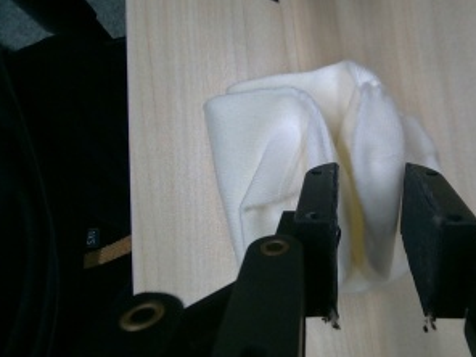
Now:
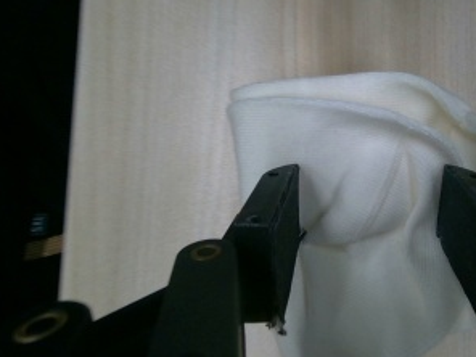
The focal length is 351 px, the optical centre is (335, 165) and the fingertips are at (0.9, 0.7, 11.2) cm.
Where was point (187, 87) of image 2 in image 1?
[215, 91]
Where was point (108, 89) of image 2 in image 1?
[153, 100]
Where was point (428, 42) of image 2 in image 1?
[401, 31]
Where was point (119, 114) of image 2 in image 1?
[164, 119]
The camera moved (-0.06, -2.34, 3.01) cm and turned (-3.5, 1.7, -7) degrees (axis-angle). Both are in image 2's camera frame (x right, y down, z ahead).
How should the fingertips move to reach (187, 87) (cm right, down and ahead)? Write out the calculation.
Match in image 1: (215, 91)
Lens distortion: small
With the camera's turn undone = (215, 91) rotated by (3.5, -1.7, 7) degrees = (213, 52)
Parallax in y = 52 - 87 = -35 px
Pixels from centre = 52 - 165 = -113 px
Depth = (focal length * move down - pixels from centre * move ahead) / parallax = (351 * (-2.34) - (-113) * 3.01) / (-35) = (-821.34 - (-340.13)) / (-35) = -481.21 / (-35) = 13.7 cm
Right of the camera = (x - centre x) * depth / focal length = (187 - 335) * 13.7 / 351 = -5.8 cm
Down from the camera = (y - centre y) * depth / focal length = (87 - 165) * 13.7 / 351 = -3.0 cm
From the fingertips = (right, down, depth) - fingertips = (-5.8, -3.0, 13.7) - (0.9, 0.7, 11.2) = (-6.7, -3.7, 2.5) cm
If I closed now, would that point be between the fingertips? no
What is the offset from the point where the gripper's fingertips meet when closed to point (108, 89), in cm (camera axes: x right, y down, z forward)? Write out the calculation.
Match in image 1: (153, 100)
Lens distortion: small
With the camera's turn undone = (153, 100) rotated by (3.5, -1.7, 7) degrees = (148, 53)
Parallax in x = 148 - 108 = 40 px
Pixels from centre = 148 - 335 = -187 px
Depth = (focal length * move right - pixels from centre * move ahead) / parallax = (351 * (-0.06) - (-187) * 3.01) / 40 = (-21.06 - (-562.87)) / 40 = 541.81 / 40 = 13.5 cm
Right of the camera = (x - centre x) * depth / focal length = (108 - 335) * 13.5 / 351 = -8.7 cm
Down from the camera = (y - centre y) * depth / focal length = (89 - 165) * 13.5 / 351 = -2.9 cm
From the fingertips = (right, down, depth) - fingertips = (-8.7, -2.9, 13.5) - (0.9, 0.7, 11.2) = (-9.6, -3.6, 2.3) cm
If I closed now, would that point be between the fingertips? no
